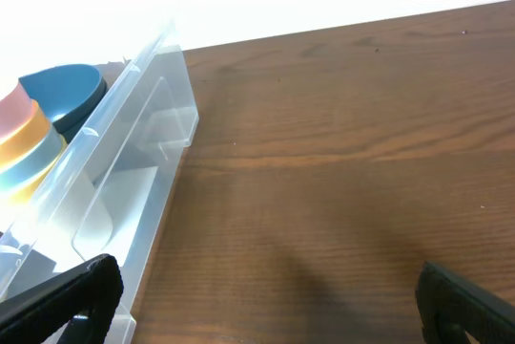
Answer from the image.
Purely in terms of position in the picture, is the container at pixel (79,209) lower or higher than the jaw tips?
Higher.
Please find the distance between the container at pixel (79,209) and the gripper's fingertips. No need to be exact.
0.14 m.
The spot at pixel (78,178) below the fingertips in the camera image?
No.
